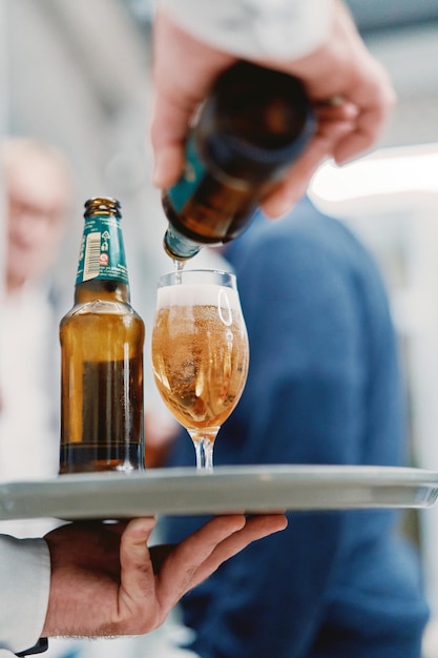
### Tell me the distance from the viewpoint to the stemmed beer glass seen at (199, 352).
91.2 cm

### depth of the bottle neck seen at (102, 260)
90.8 cm

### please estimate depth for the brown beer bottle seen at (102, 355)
92.6 cm

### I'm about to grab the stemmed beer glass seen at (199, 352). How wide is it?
7.2 cm

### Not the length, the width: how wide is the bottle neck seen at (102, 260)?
3.6 cm

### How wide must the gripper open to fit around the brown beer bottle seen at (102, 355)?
6.0 cm

